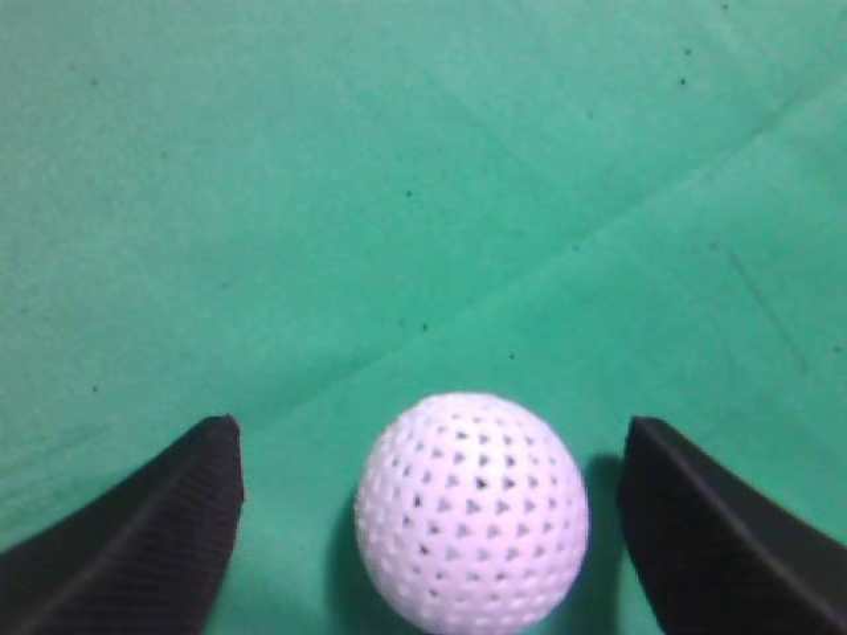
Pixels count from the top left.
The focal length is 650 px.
Check the distance from my fingertips to the ball at [471, 502]. (Unit: centimetres) -> 2.1 cm.
